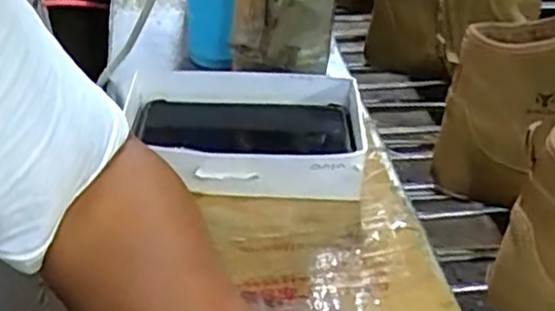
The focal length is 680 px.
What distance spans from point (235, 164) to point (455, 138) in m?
0.196

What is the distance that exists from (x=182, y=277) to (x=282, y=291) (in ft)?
0.531

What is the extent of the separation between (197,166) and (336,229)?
11.3cm

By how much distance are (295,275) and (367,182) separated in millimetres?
114

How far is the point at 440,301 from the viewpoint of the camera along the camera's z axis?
0.455 meters

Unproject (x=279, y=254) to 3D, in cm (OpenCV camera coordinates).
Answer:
(0.1, 7.0, 48.3)

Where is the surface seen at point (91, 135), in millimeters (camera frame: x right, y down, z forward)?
(-96, -10, 347)

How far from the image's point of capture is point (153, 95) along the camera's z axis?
1.867 ft

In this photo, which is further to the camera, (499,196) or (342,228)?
(499,196)

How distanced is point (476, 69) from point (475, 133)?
51 millimetres

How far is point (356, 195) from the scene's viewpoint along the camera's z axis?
20.70 inches

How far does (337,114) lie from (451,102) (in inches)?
3.64

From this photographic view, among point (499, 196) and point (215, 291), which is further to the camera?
point (499, 196)

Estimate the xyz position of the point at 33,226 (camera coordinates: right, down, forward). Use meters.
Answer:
(-0.119, 0.035, 0.328)

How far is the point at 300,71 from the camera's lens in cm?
55.7

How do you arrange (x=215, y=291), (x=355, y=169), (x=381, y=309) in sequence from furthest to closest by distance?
(x=355, y=169) → (x=381, y=309) → (x=215, y=291)

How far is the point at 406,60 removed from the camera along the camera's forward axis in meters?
0.732

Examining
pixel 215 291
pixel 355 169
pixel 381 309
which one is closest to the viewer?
pixel 215 291

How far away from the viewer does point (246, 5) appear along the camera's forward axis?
0.551 meters

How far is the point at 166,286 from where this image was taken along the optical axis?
304mm

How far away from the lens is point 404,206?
52.9cm

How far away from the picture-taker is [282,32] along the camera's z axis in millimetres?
560

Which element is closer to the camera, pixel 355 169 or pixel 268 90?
pixel 355 169
